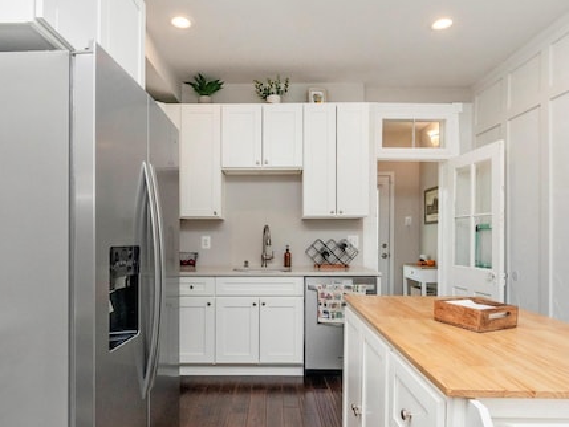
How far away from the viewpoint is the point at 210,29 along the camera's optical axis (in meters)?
3.11

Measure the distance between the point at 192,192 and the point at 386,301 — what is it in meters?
2.20

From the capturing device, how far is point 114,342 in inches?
46.9

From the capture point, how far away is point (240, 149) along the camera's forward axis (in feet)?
12.3

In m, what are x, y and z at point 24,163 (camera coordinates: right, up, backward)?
(-0.69, 0.13, -1.03)

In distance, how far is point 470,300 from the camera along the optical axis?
1.78 metres

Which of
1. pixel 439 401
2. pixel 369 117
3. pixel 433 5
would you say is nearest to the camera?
pixel 439 401

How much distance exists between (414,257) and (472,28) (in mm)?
3566

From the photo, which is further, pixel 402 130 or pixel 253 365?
pixel 402 130

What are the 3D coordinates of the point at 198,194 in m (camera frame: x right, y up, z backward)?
(-0.80, 0.17, -3.71)

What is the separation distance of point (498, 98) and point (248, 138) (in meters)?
2.32

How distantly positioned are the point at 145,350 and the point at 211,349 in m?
2.09

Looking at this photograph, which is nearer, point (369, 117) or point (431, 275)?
point (369, 117)

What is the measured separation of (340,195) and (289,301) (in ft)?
3.51

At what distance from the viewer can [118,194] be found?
1.21 m

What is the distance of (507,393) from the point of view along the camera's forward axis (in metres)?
0.91

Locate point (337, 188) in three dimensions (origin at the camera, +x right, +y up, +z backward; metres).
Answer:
(0.46, 0.21, -3.85)

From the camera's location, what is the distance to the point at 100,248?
108cm

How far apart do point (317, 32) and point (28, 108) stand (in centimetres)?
265

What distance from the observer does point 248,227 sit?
13.5ft

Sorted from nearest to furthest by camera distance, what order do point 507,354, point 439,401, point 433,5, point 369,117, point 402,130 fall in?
point 439,401, point 507,354, point 433,5, point 369,117, point 402,130

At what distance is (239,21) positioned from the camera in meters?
3.03

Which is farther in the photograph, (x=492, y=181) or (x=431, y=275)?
(x=431, y=275)
